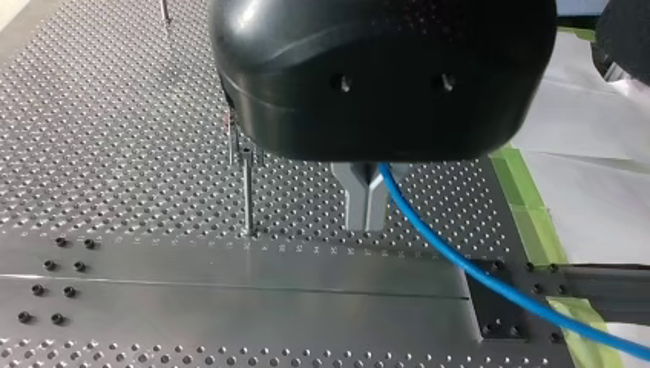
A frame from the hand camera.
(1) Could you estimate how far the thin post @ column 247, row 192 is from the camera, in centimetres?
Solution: 49.6 cm
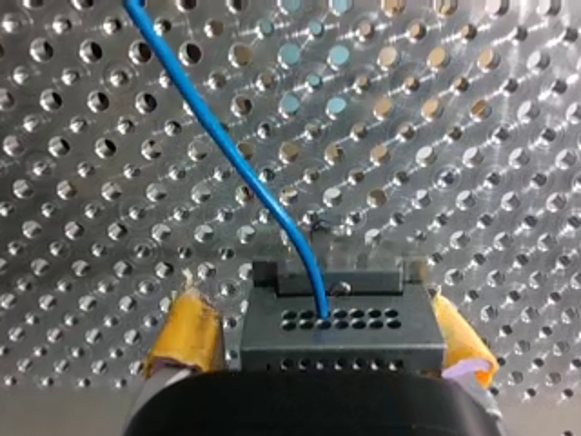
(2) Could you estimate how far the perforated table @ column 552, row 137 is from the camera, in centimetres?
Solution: 23.4 cm
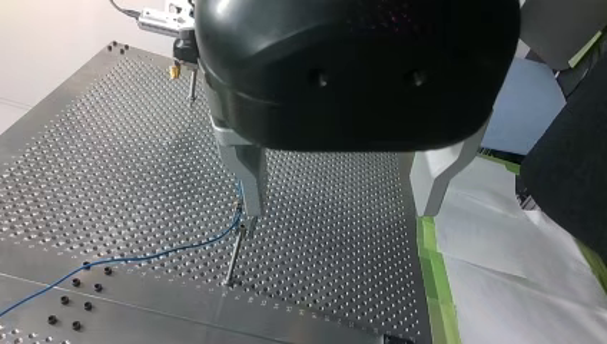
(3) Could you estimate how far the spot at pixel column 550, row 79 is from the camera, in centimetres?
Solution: 146.7 cm
